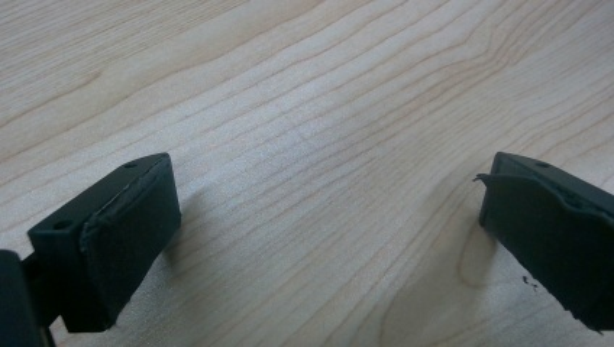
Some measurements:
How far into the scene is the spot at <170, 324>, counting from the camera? 86 mm.
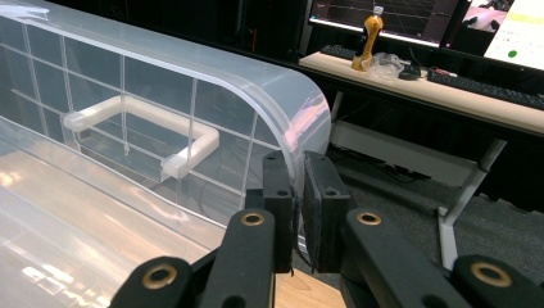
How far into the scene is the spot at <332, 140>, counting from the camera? 1595 mm.
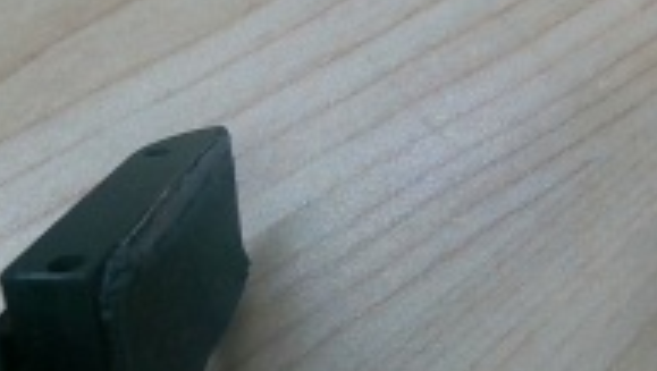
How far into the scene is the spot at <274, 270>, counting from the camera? 108 mm.
